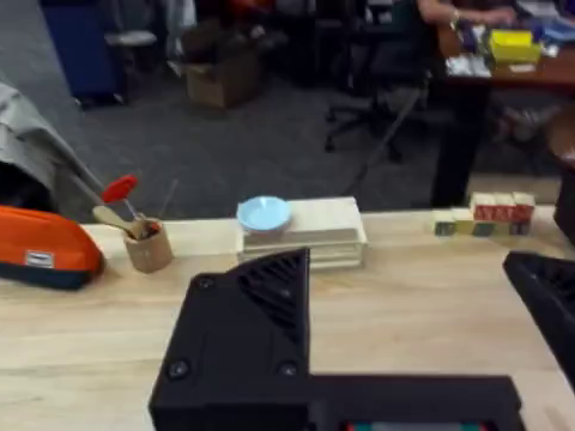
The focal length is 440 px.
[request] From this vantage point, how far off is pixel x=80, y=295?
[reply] 62.7 centimetres
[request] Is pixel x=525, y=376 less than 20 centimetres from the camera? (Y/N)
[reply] N
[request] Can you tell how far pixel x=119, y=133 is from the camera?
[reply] 298.2 centimetres
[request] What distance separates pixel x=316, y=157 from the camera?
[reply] 264.7 centimetres
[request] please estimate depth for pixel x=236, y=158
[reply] 266.7 centimetres
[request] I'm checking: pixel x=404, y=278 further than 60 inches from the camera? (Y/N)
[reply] N
